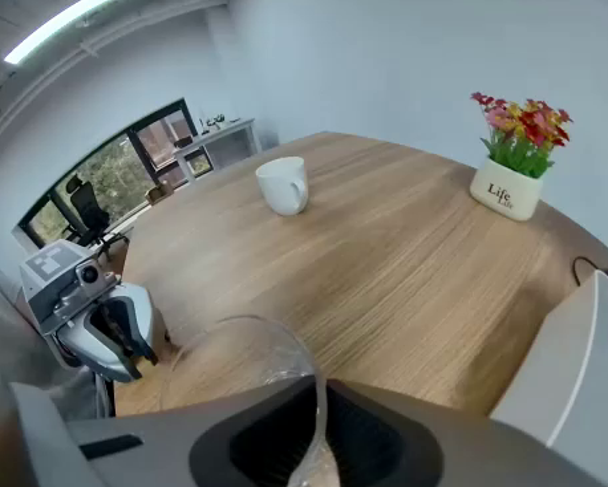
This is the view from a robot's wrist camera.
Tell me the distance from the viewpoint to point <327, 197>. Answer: approx. 38.3 cm
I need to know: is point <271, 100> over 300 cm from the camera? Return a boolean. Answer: false
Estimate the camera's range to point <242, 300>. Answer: approx. 23.6 cm
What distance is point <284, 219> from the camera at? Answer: approx. 35.3 cm
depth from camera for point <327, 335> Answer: approx. 18.0 cm
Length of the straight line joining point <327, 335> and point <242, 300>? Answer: approx. 11.6 cm
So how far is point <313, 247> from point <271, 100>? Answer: approx. 248.8 cm
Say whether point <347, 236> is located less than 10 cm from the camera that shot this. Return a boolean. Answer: false
